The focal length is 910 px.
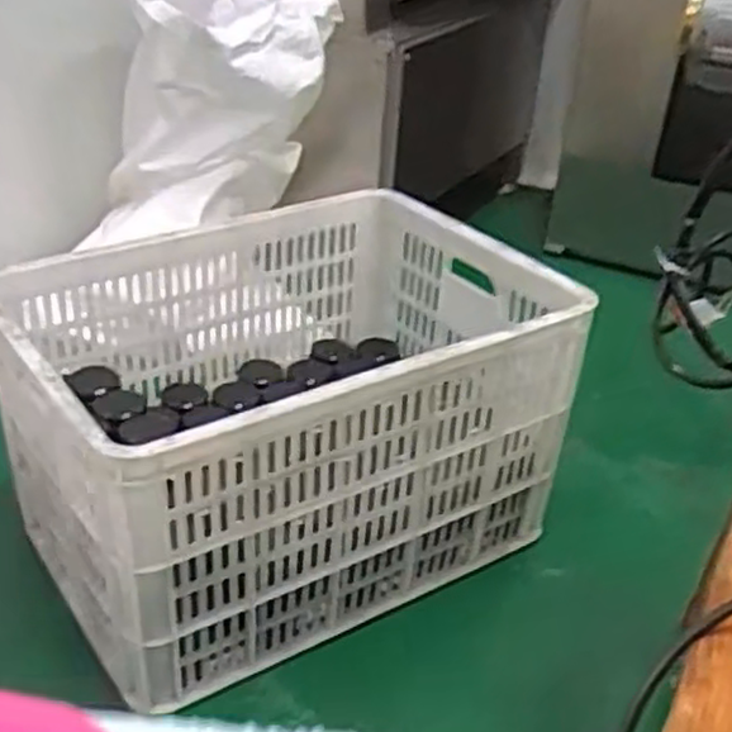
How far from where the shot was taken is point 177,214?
1.447m

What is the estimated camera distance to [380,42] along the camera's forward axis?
1464 millimetres

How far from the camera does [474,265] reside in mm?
1194

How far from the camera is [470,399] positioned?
974mm

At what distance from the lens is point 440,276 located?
1224 millimetres

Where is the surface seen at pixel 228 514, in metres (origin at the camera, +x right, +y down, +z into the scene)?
(-0.128, 0.139, 0.837)

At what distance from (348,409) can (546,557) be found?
45.3cm

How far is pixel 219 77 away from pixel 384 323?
0.406 meters

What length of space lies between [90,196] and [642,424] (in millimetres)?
987

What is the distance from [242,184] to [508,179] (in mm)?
841

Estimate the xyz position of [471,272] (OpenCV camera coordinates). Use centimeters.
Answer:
(13.4, -11.8, 118.9)

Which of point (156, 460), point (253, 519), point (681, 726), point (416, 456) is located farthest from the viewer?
point (416, 456)

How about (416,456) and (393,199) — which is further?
(393,199)

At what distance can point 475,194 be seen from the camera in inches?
82.47

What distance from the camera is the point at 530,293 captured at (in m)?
1.133

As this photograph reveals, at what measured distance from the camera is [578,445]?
52.37 inches

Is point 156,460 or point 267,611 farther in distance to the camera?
point 267,611

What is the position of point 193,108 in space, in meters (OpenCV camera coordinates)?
(-0.249, -0.369, 1.312)

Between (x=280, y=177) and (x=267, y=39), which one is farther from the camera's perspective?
(x=280, y=177)

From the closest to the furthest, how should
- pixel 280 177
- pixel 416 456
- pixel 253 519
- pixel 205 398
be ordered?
pixel 253 519, pixel 416 456, pixel 205 398, pixel 280 177

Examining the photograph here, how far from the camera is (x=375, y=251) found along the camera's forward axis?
4.112 ft

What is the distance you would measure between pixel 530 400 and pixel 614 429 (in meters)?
0.367

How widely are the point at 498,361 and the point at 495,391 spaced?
0.043m
